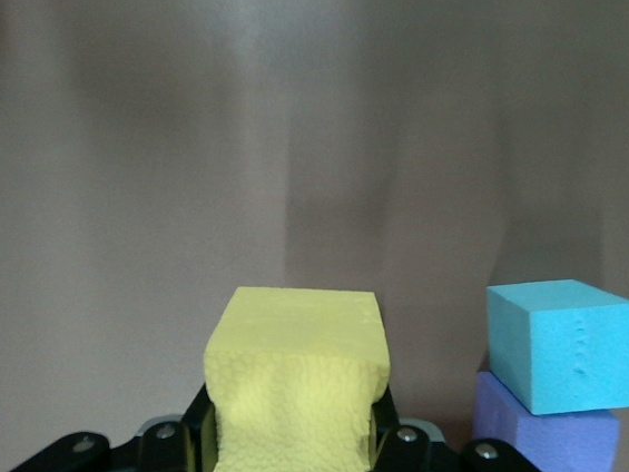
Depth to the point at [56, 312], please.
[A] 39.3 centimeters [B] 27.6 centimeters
[B] 27.6 centimeters
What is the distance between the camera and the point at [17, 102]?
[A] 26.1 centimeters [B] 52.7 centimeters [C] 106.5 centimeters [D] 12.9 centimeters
[A] 26.1 centimeters
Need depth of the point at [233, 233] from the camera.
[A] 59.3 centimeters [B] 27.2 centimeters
[B] 27.2 centimeters
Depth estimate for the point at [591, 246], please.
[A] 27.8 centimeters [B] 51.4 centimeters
[A] 27.8 centimeters
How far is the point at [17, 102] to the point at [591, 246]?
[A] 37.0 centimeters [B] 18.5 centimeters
[A] 37.0 centimeters
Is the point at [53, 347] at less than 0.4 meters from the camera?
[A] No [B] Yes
[B] Yes
